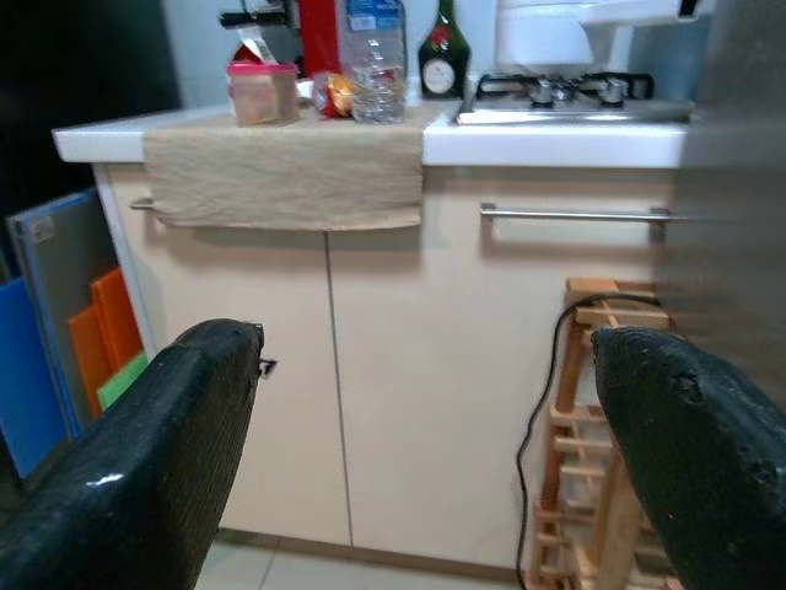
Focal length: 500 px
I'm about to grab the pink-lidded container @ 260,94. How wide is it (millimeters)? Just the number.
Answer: 76
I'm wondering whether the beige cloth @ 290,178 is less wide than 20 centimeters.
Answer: Yes
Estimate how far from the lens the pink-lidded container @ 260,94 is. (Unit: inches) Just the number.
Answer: 22.4
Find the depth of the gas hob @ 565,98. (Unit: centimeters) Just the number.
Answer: 58.8
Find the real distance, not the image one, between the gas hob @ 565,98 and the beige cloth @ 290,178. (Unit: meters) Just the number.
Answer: 0.337
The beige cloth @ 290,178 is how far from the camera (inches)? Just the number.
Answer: 21.9
